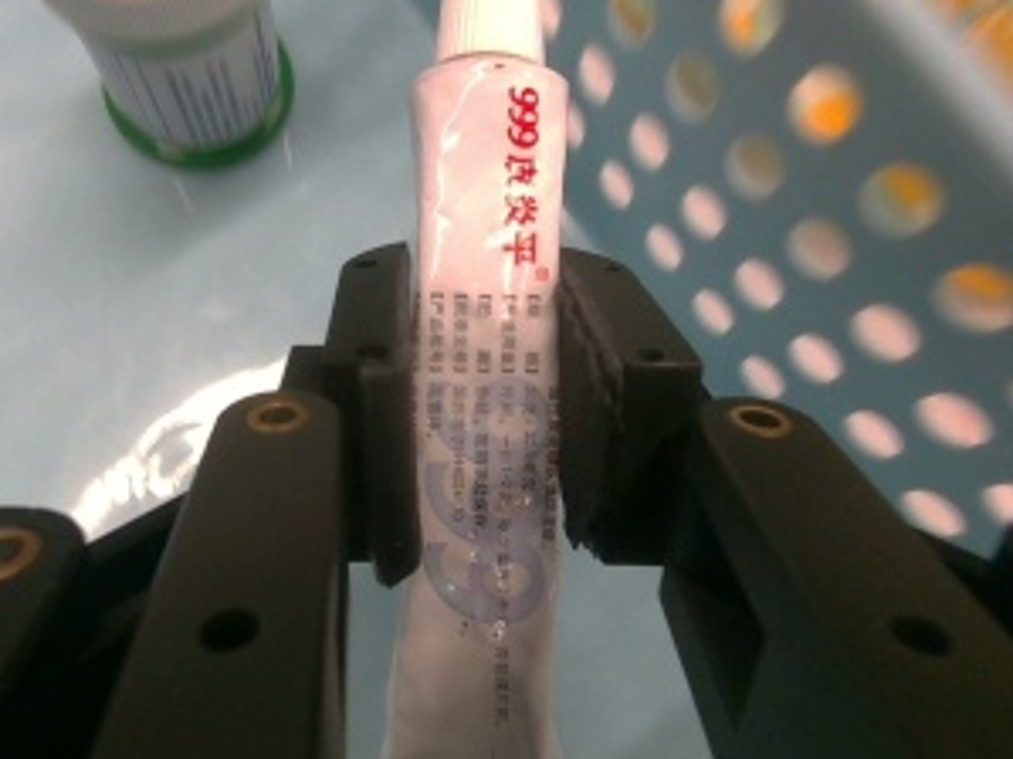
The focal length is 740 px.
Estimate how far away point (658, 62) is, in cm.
11.1
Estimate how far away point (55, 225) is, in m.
0.152
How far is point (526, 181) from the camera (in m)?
0.086
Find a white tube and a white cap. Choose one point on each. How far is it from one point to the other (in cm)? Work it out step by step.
White tube: pixel (472, 726), depth ~ 10.0 cm
White cap: pixel (116, 5), depth ~ 10.6 cm
Offset across the image ~ 11.4 cm
Depth offset = 10.6 - 10.0 = 0.6 cm
Straight-line distance = sqrt(offset across the image**2 + depth offset**2) = sqrt(11.4**2 + 0.6**2) = 11.4 cm
